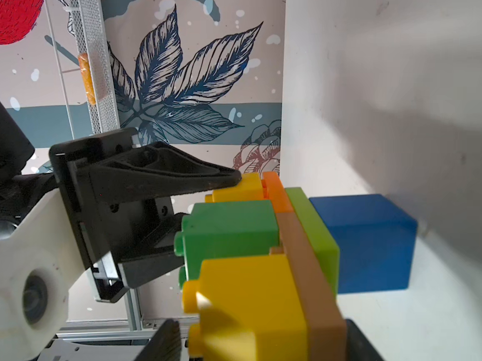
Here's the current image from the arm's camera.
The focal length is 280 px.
[request] Would turning the camera left reduce the error in centring the lime green brick at x=316, y=229?
[reply] no
[request] Is the lime green brick at x=316, y=229 lost if only the left half of the frame is kept?
[reply] yes
